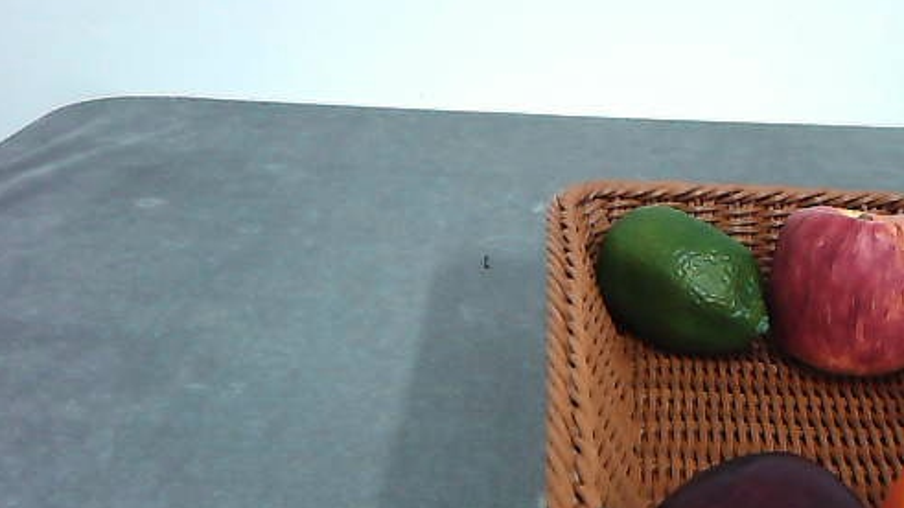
Compared to 10 cm, is the green fruit wider?
nope

Depth of the green fruit from the viewer? [centimetres] Digits only.
35.2

Okay, and how long is the green fruit? [centimetres] Digits only.
8.1

Based on this photo, what's the distance between the basket at column 639, row 416 and the green fruit at column 682, row 284? [centimetres] Digits only.
5.9

